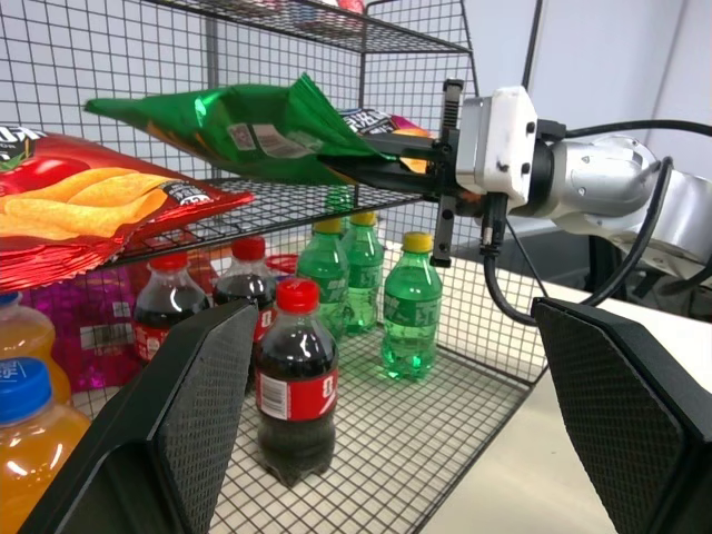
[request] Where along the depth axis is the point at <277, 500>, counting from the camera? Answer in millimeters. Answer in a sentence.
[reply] From the lens, the point at <277, 500> is about 316 mm away.
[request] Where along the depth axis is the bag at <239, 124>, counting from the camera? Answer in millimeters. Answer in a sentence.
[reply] From the lens, the bag at <239, 124> is about 253 mm away.
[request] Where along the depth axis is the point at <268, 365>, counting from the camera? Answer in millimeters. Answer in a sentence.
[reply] From the lens, the point at <268, 365> is about 296 mm away.
